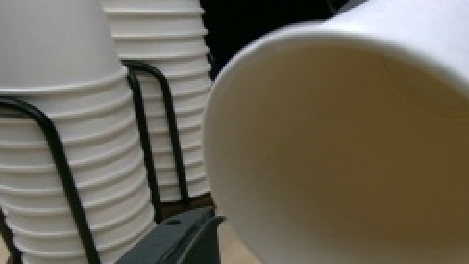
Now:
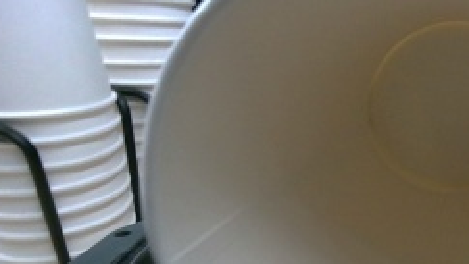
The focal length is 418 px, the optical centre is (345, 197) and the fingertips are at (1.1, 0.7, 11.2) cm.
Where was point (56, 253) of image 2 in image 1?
[77, 226]
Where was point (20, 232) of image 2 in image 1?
[40, 206]
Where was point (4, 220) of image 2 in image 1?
[25, 195]
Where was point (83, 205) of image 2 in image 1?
[101, 179]
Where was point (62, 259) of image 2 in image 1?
[83, 232]
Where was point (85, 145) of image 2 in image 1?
[99, 119]
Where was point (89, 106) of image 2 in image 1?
[101, 81]
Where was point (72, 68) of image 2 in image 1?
[83, 45]
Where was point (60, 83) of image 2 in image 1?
[73, 59]
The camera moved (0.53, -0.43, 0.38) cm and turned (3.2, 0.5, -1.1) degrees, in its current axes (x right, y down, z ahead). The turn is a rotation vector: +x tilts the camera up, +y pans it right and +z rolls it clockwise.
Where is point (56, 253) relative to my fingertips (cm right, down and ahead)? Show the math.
Same point in image 1: (77, 226)
Lens distortion: small
Corrected for the turn = (77, 226) rotated by (-3.2, -0.5, 1.1) degrees = (70, 245)
Shift in x = 70 − 56 = 14 px
Pixels from centre = 70 − 345 = -275 px
Depth = (focal length × move right − pixels from centre × move ahead) ÷ shift = (418 × 0.53 − (-275) × 0.38) ÷ 14 = (221.54 − (-104.5)) ÷ 14 = 326.04 ÷ 14 = 23.3 cm
Right of the camera ≈ -16.3 cm
Down from the camera ≈ 3.1 cm
Offset = (right, down, depth) − fingertips = (-16.3, 3.1, 23.3) − (1.1, 0.7, 11.2) = (-17.4, 2.4, 12.1) cm
Is that point where the fingertips would close? no
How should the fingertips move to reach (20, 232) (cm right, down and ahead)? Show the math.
Same point in image 1: (40, 206)
Lens distortion: small, but there's too little parallax to triangulate reliably
Depth ≈ 23.4 cm
Right of the camera ≈ -18.5 cm
Down from the camera ≈ 2.0 cm
Offset = (right, down, depth) − fingertips = (-18.5, 2.0, 23.4) − (1.1, 0.7, 11.2) = (-19.6, 1.3, 12.2) cm
Is that point where the fingertips would close? no
